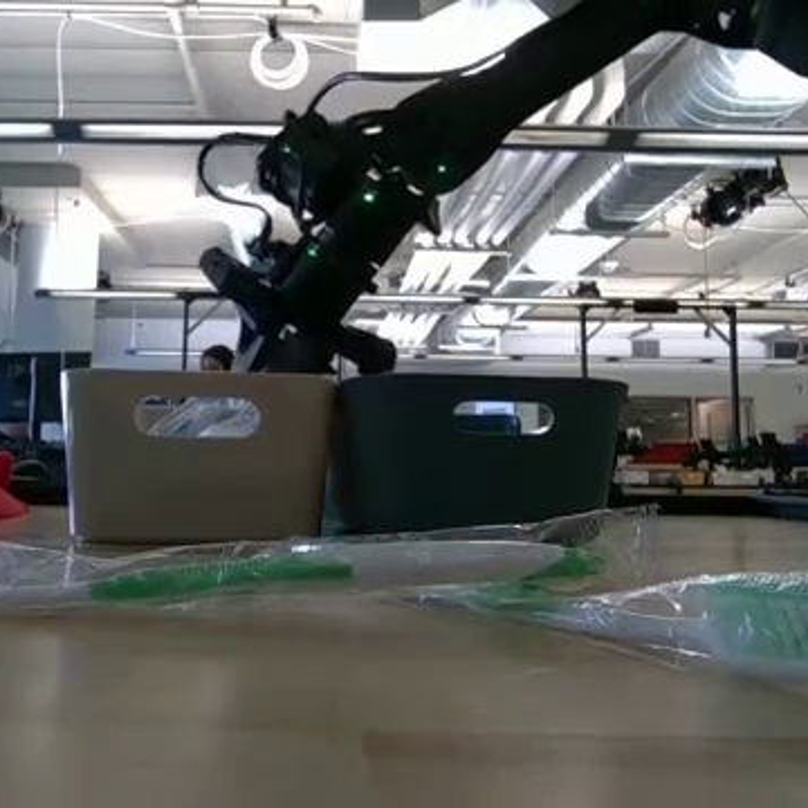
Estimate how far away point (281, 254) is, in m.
0.60
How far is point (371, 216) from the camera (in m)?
0.55
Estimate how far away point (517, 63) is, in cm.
52.3
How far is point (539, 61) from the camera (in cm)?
51.7
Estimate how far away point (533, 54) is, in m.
0.52
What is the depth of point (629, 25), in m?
0.49
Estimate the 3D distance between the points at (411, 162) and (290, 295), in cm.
13.4
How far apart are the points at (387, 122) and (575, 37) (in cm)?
14.0
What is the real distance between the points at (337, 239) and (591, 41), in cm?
21.8
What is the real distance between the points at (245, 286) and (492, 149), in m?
0.22
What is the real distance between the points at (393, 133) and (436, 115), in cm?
3.2
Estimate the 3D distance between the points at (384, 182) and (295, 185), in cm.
7.7
